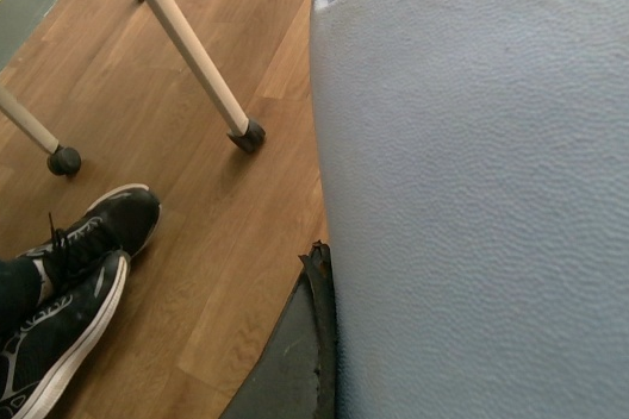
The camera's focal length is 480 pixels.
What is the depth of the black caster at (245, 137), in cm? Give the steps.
Real size ≈ 4.4 cm
Opposite edges: (237, 146), (259, 125)
Size in the image = √((259 - 237)² + (146 - 125)²) = 30 px
Depth = focal length × real size / size in the image = 480 × 4.4 / 30 = 70.4 cm
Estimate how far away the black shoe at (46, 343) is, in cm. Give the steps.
Real size ≈ 9.2 cm
Opposite edges: (21, 325), (79, 366)
Size in the image = √((79 - 21)² + (366 - 325)²) = 71 px
Depth = focal length × real size / size in the image = 480 × 9.2 / 71 = 62.2 cm
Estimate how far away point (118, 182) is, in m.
0.85
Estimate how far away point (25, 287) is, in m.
0.59
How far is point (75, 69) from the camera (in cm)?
117.0
